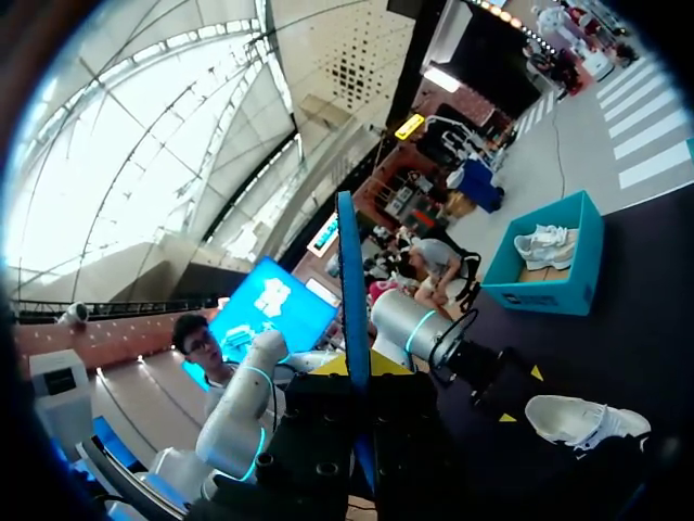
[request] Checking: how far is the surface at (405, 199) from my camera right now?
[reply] 5.54 m.
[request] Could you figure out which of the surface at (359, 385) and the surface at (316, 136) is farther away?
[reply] It's the surface at (316, 136).
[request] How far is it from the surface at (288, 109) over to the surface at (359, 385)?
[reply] ~6.14 m
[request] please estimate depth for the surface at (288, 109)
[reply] I'd say 4.44 m.
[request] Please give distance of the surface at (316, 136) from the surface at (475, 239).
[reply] Straight line: 5.01 m.
